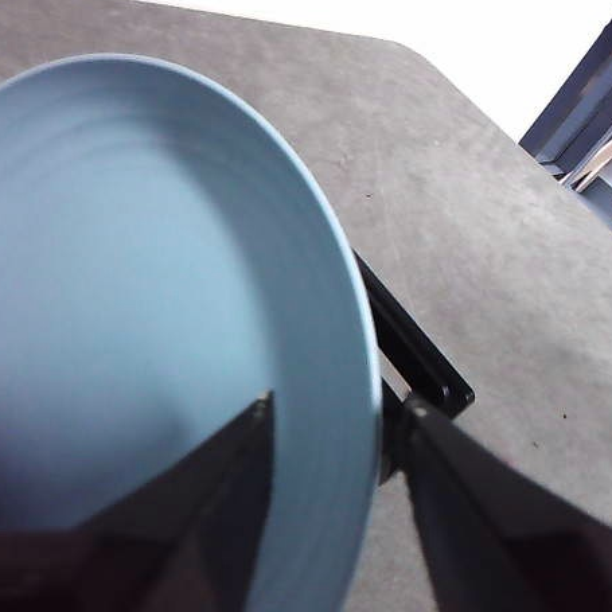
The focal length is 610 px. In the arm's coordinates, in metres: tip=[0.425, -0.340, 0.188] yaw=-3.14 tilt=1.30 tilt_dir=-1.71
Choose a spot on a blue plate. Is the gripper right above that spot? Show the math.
Blue plate: pixel (116, 304)
Going straight down, the gripper lands at: (301, 465)
Offset right in the picture ≈ -0.054 m
Offset up in the picture ≈ 0.046 m
Picture right, in the arm's axes = (cos(yaw), sin(yaw)) = (cos(-3.14), sin(-3.14)) = (-1.000, -0.002)
Picture up, in the arm's axes = (-sin(yaw), cos(yaw)) = (0.002, -1.000)
Move = offset right × picture right + offset up × picture up = -0.054 × (-1.000, -0.002) + 0.046 × (0.002, -1.000) = (0.054, -0.046) m
Target = tip + move = (0.425, -0.340) + (0.054, -0.046) = (0.479, -0.386) m
Distance to move = √(0.054² + (-0.046)²) = 0.071 m
Lined up (within 0.02 m)? 0.071 ≥ 0.02, so no
